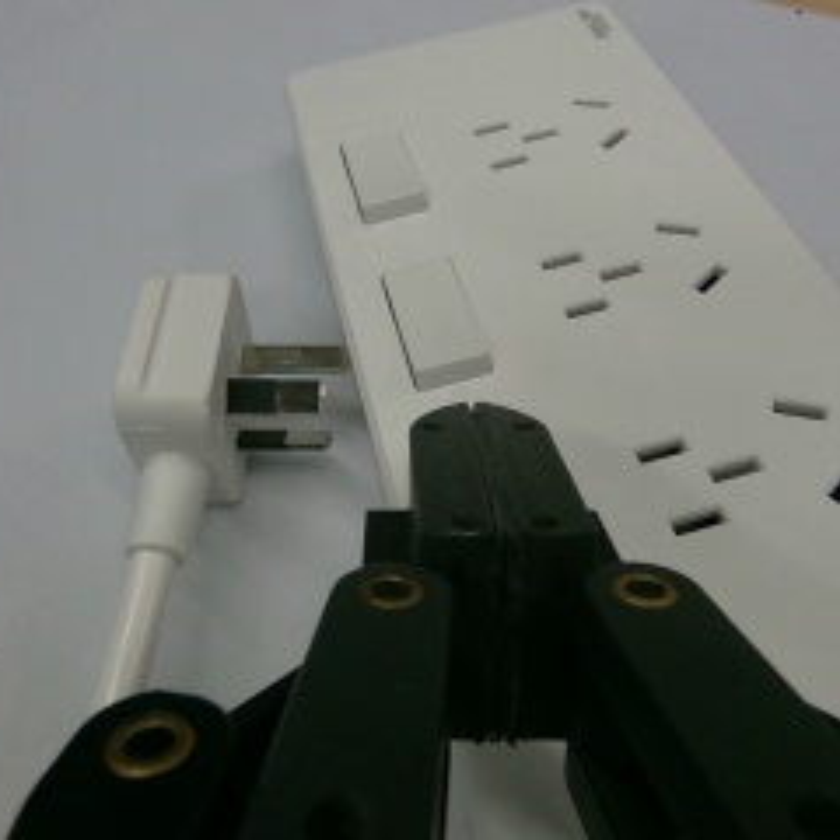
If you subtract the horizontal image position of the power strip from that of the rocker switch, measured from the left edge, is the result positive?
no
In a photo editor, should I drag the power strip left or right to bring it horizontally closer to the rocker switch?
left
